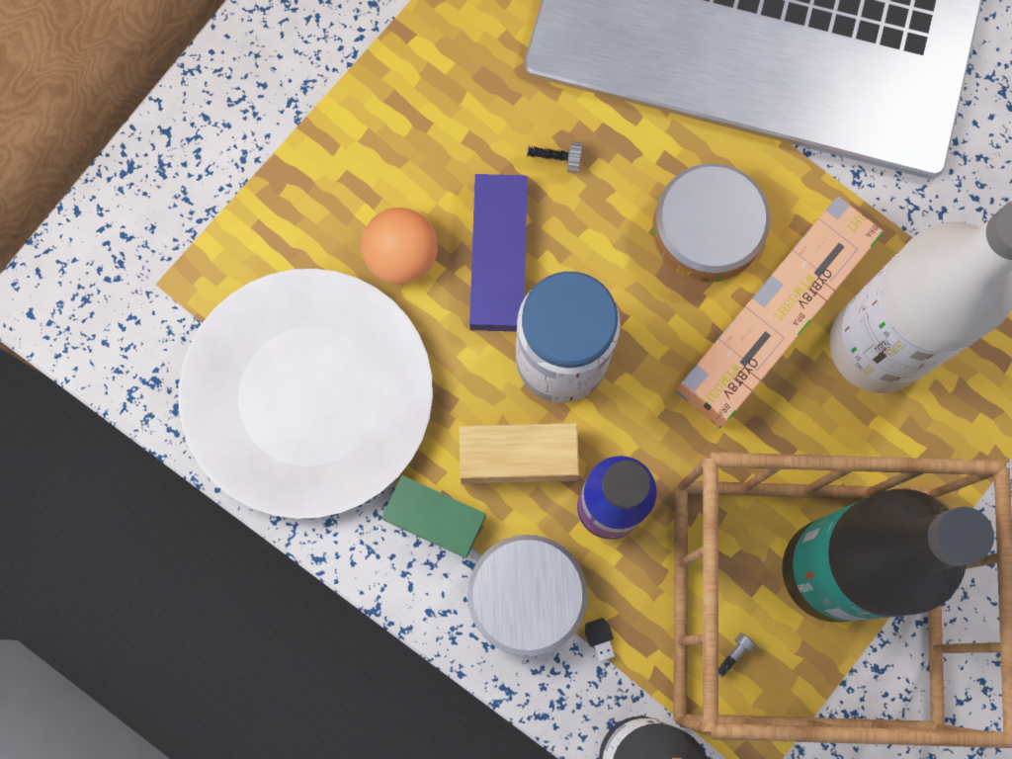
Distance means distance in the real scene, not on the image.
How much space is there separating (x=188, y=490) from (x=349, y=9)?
823 mm

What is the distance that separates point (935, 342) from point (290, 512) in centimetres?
46.0

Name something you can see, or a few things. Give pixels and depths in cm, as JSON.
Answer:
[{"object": "jar", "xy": [565, 336], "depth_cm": 93.8}, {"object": "box", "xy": [779, 312], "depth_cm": 104.1}]

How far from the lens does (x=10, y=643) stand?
66.70 inches

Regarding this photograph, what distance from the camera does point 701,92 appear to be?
1101 millimetres

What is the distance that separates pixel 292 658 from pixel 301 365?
0.762 meters

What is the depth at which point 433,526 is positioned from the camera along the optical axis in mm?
1027

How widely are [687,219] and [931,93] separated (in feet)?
0.735

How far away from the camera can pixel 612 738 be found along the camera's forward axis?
965mm

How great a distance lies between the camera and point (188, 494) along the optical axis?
5.816 ft

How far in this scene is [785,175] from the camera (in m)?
1.101

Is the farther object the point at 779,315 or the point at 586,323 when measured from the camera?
the point at 779,315

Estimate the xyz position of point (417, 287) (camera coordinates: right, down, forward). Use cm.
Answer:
(-6.7, -7.0, 108.3)

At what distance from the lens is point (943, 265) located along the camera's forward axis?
2.803 ft

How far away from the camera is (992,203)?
1099 mm

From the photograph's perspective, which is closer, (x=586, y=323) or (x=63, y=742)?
(x=586, y=323)

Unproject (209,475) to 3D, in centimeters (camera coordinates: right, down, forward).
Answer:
(-21.5, 7.0, 103.1)
